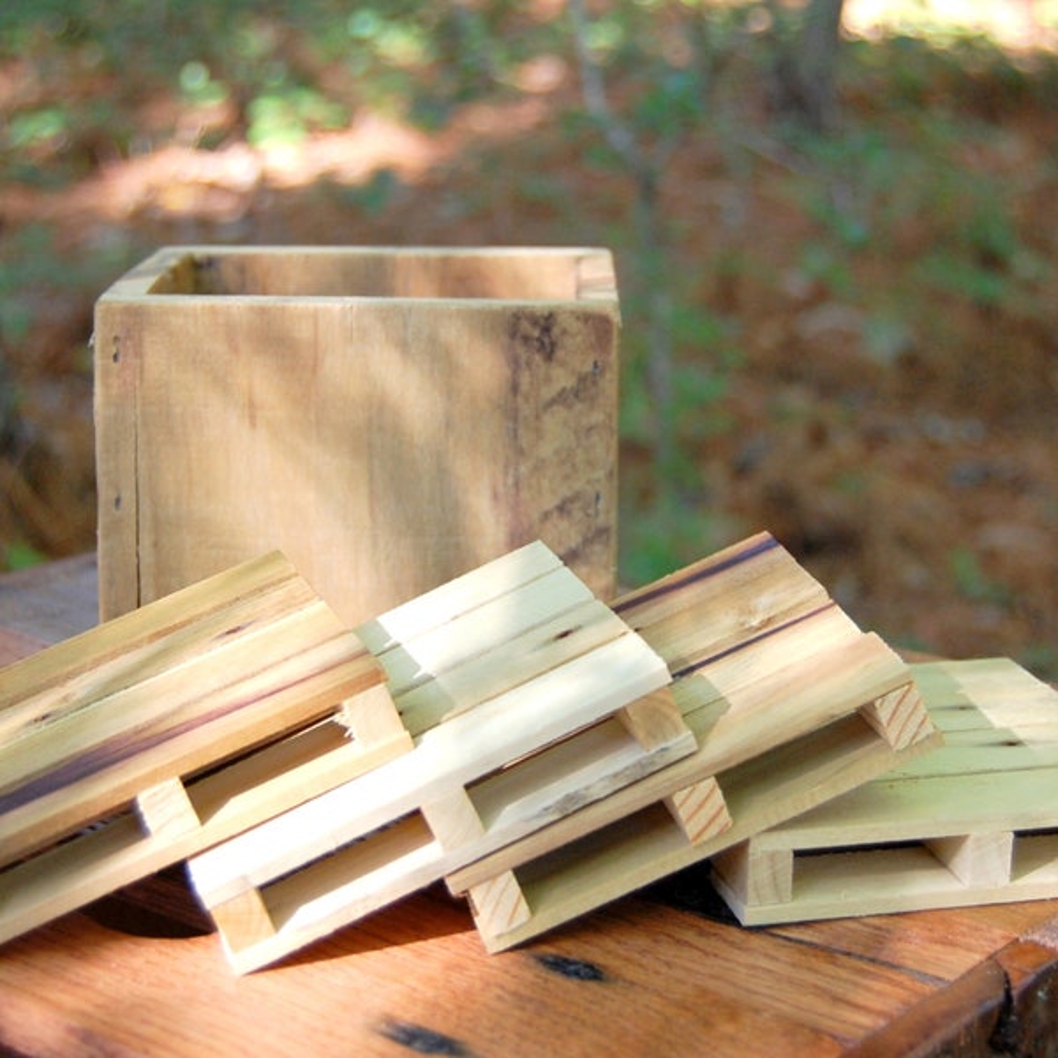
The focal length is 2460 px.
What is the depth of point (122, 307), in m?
0.583
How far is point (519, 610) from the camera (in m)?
0.531
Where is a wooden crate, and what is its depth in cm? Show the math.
Location: (353, 417)
Edge pixels: (99, 434), (614, 402)
Size in the image = √((614 - 99)² + (434 - 402)²) = 516 px
True size ≈ 12.4 cm
Depth = focal length × true size / size in the image = 2460 × 12.4 / 516 = 59.1 cm
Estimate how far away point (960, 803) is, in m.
0.511
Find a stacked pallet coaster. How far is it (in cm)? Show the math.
Location: (471, 759)
Edge pixels: (224, 942), (626, 625)
Size in the image = √((626 - 224)² + (942 - 625)²) = 512 px
True size ≈ 10.2 cm
Depth = focal length × true size / size in the image = 2460 × 10.2 / 512 = 49.0 cm
